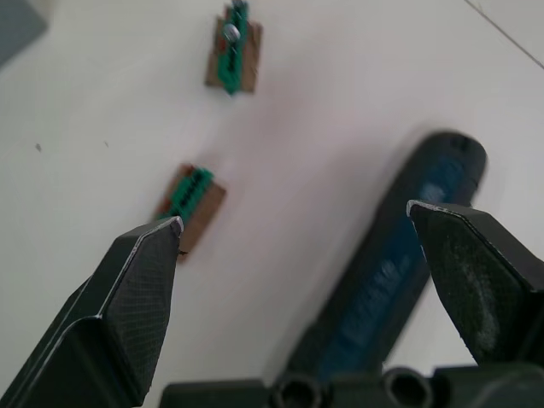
Quick check: how far is the electric screwdriver @ [388, 272] from the point at [193, 182] (meters)?
approx. 0.094 metres
From the point at [278, 82], how far is the point at [301, 54] (meters)?
approx. 0.019 metres
depth from camera for the electric screwdriver @ [388, 272]
Measure in meters.
approx. 0.137 metres
Estimate the camera's range to the point at [463, 239]. Measure in meters.
approx. 0.076 metres
Tell me the distance between the camera and the point at [193, 182]. Measure in meters.
approx. 0.153 metres
